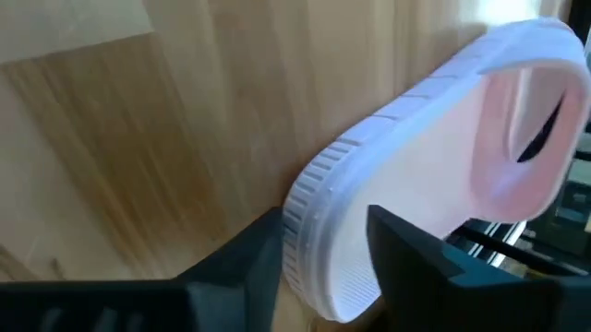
Report the point-to-point distance between the spot at (463,204) and the spot at (12,183).
1. 236 mm
2. 491 mm
3. 1021 mm
Answer:
1. 236 mm
Depth of the spot at (191,279) from the viewer?
1. 126 mm
2. 57 mm
3. 38 mm
4. 85 mm
Answer:
2. 57 mm
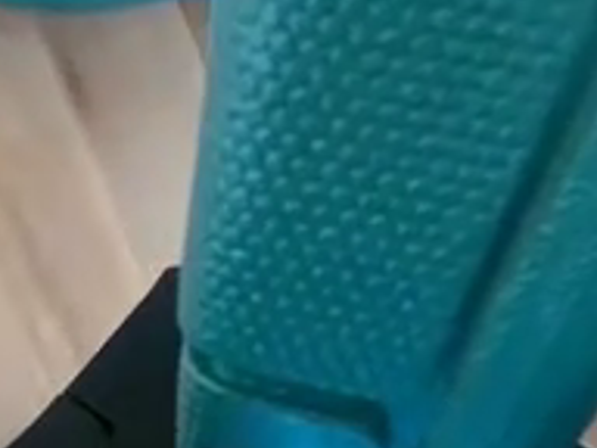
Report the point-to-point distance between the spot at (240,70) and the spot at (88,350).
1. 271 mm
2. 987 mm
3. 142 mm
4. 517 mm
Answer:
1. 271 mm
Depth of the spot at (337,318) from the viewer?
1. 56 mm
2. 34 mm
3. 21 mm
Answer:
1. 56 mm
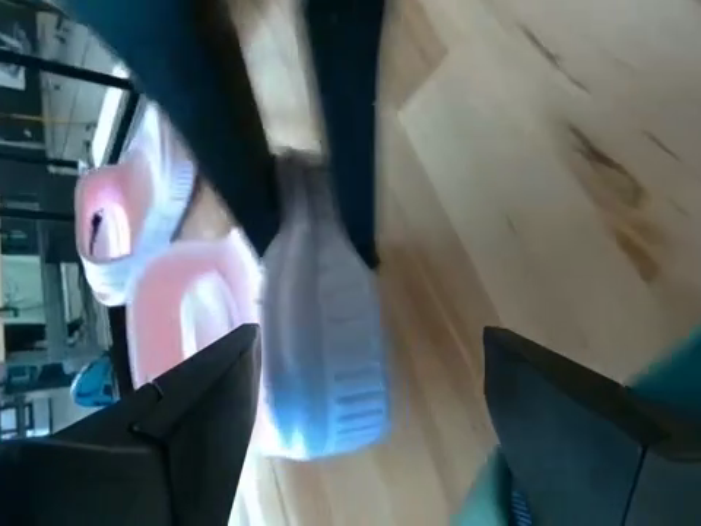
Report the point-to-point distance between the spot at (28,262) and the spot at (424,504).
1. 2118 mm
2. 3728 mm
Answer:
2. 3728 mm
Depth of the spot at (424,504) from the viewer?
1. 25 mm
2. 48 mm
3. 183 mm
4. 94 mm
Answer:
3. 183 mm
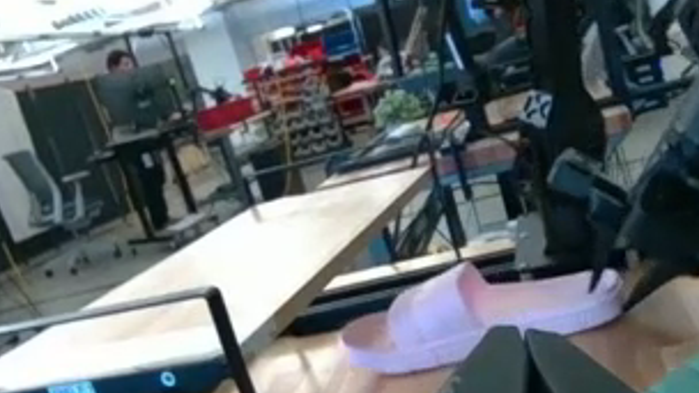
Report the point-to-point distance between the spot at (286,244) and the spot at (141,299).
1. 79 mm
2. 120 mm
Answer:
2. 120 mm
Depth of the spot at (44,113) from the viewer?
1. 1355 mm
2. 2485 mm
3. 8355 mm
4. 4556 mm
Answer:
4. 4556 mm
